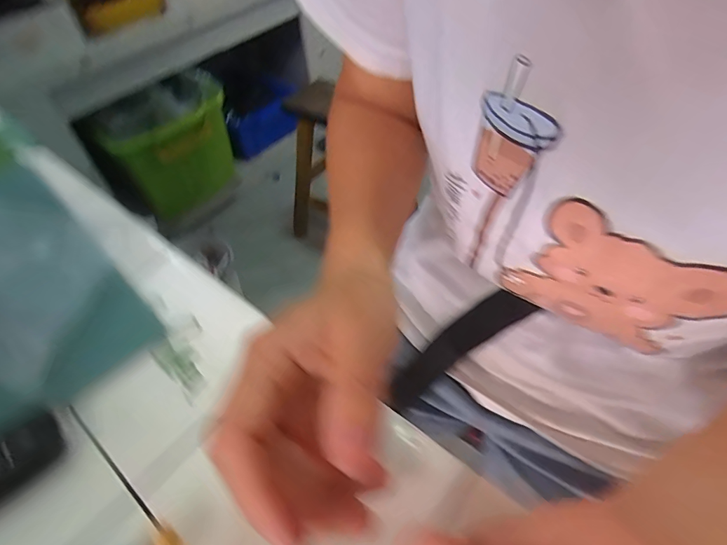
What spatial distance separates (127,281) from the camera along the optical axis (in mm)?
270

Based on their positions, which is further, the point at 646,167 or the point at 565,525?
the point at 646,167

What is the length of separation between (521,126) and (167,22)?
1.253 m

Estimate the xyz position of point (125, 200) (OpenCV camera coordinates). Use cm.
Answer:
(-61.8, -18.6, 104.5)

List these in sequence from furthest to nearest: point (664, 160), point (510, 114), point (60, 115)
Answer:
1. point (60, 115)
2. point (510, 114)
3. point (664, 160)

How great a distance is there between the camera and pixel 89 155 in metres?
1.030

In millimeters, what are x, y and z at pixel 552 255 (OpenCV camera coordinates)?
(101, -9, 228)

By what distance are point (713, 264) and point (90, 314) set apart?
32.7 cm

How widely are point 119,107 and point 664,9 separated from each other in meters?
1.238

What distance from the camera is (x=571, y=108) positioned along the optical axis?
0.184m

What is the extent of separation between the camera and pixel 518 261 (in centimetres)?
25.2

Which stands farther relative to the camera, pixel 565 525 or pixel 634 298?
pixel 634 298

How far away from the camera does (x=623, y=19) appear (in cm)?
16.5

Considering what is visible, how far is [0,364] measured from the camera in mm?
234

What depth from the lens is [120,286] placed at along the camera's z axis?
267mm

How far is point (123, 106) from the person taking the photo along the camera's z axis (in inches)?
42.33

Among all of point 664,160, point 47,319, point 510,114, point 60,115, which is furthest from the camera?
point 60,115

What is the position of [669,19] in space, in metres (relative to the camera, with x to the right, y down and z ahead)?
(0.113, -0.094, 0.159)

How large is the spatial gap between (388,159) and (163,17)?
1.151m

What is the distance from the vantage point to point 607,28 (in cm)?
16.8

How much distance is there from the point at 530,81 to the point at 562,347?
0.194 m

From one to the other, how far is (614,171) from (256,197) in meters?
1.432

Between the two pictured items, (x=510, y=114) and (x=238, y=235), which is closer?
(x=510, y=114)
